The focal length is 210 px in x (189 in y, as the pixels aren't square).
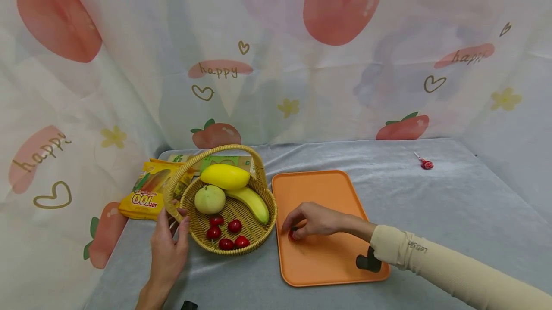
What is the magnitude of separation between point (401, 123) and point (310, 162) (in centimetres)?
31.5

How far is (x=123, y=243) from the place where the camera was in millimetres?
484

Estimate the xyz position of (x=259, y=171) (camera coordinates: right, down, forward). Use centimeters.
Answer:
(-1.4, 4.0, 46.9)

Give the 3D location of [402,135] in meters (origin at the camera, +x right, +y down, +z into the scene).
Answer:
(0.453, -0.075, 0.689)

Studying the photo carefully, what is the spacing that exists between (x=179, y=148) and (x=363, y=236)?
0.61 metres

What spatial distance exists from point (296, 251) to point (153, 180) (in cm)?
39.7

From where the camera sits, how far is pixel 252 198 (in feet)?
1.69

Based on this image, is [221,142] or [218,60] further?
[221,142]

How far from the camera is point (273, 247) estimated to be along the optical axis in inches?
18.20

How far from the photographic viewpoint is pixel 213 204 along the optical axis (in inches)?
18.85

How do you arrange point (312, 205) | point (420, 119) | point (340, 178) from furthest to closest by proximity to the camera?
1. point (420, 119)
2. point (340, 178)
3. point (312, 205)

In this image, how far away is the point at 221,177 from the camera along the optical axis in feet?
1.65

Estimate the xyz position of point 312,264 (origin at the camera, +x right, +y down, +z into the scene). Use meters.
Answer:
(0.098, 0.252, 0.433)

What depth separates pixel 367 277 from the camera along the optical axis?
416mm

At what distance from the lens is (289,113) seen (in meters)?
0.60

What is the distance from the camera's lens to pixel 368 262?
1.182 ft

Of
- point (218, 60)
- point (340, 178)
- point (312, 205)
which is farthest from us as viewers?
point (340, 178)

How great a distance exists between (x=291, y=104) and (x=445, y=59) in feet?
1.24

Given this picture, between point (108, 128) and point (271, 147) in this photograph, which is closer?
point (108, 128)

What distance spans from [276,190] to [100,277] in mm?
438

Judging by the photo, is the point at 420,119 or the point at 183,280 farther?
the point at 420,119

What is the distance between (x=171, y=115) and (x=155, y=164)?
17.1 centimetres

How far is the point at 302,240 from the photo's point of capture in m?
0.47
